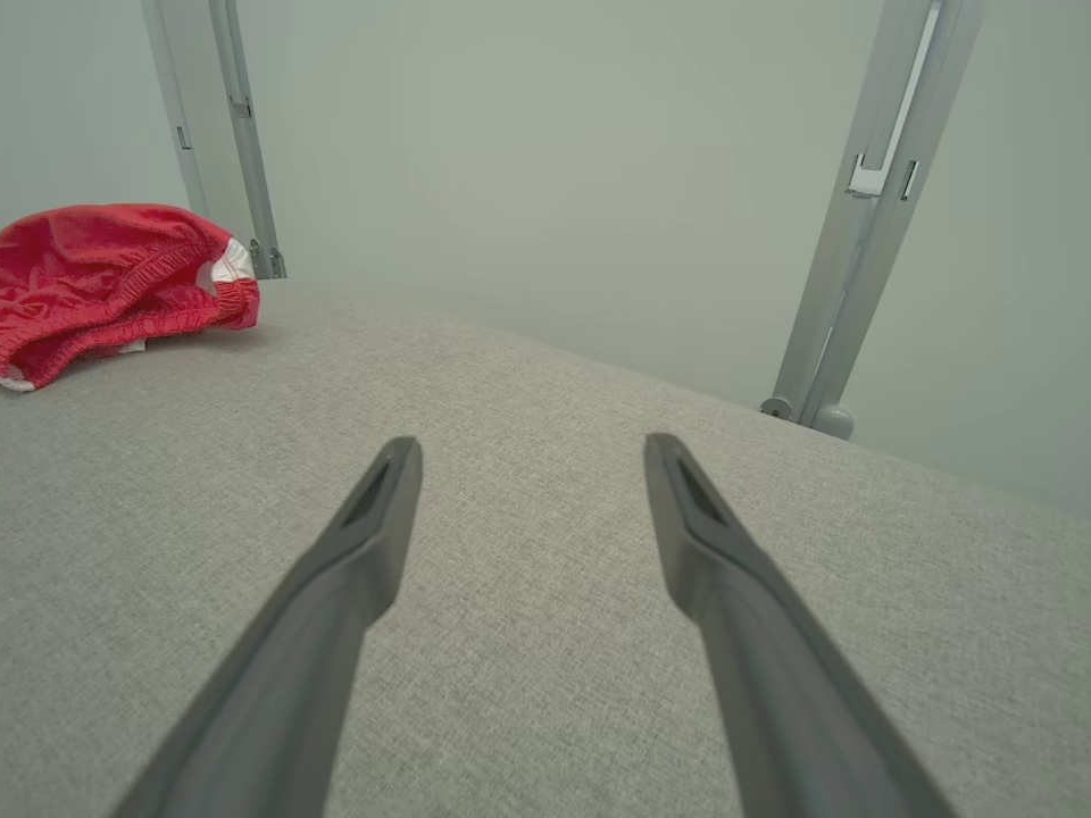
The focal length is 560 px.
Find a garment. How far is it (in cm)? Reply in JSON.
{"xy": [93, 285], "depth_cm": 40.6}
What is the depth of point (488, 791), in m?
0.17
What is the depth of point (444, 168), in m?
0.80
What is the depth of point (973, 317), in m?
0.53
